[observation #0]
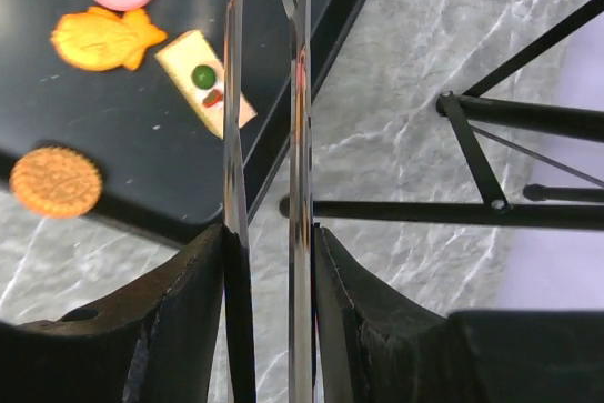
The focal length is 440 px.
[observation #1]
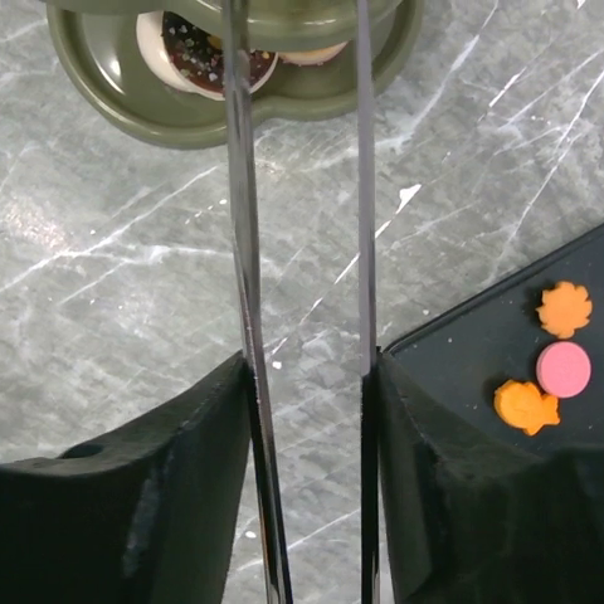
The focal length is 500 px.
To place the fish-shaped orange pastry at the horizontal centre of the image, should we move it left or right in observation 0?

right

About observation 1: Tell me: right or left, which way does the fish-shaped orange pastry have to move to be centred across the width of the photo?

left

